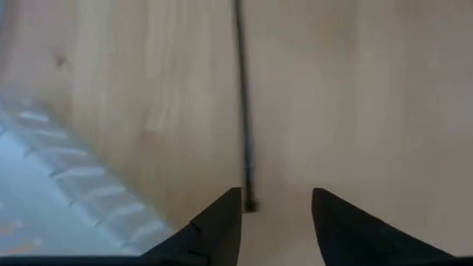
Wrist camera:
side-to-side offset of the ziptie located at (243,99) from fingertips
1.7cm left
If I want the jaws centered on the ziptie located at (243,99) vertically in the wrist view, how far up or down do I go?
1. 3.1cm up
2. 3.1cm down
1
